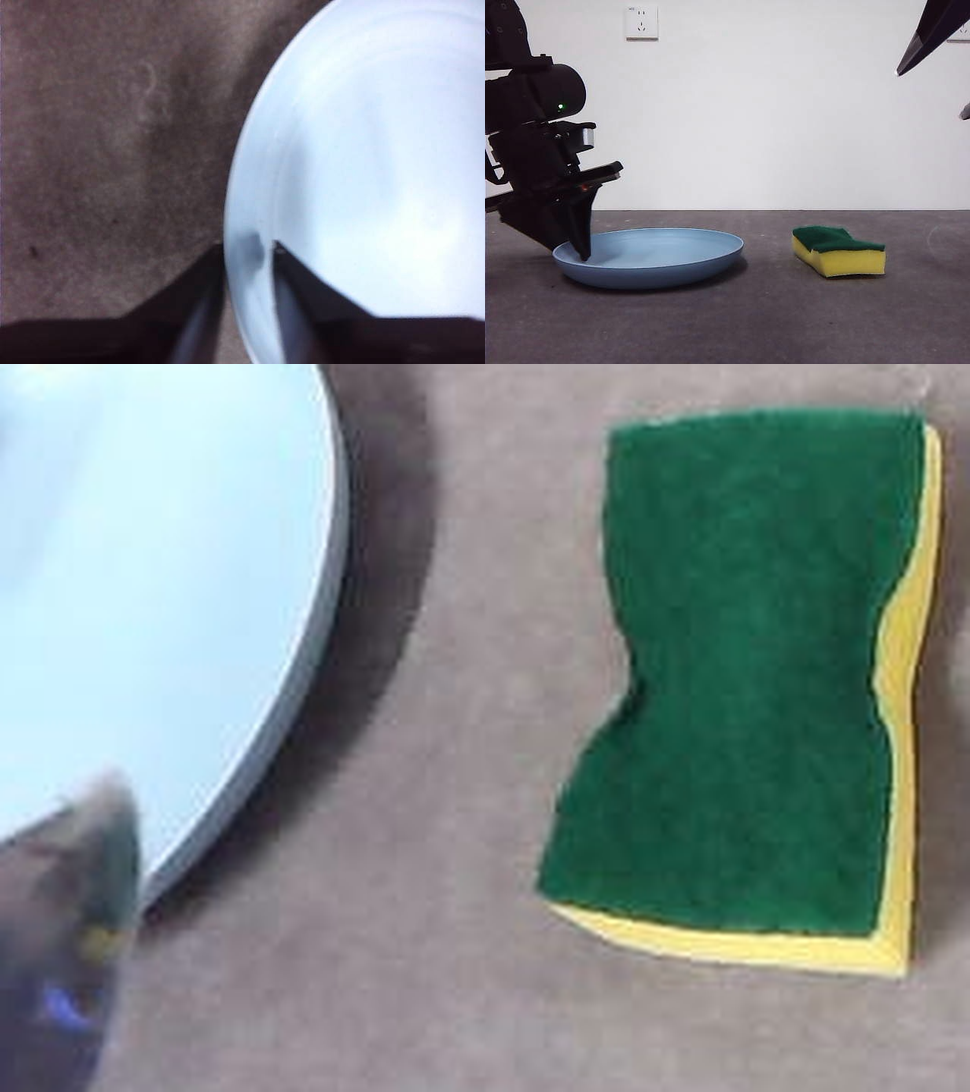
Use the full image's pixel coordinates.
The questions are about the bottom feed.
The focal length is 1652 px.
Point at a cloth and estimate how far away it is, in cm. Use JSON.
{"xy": [751, 678], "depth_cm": 30.4}
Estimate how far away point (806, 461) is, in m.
0.314
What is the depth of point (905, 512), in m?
0.309
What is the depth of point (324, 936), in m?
0.361
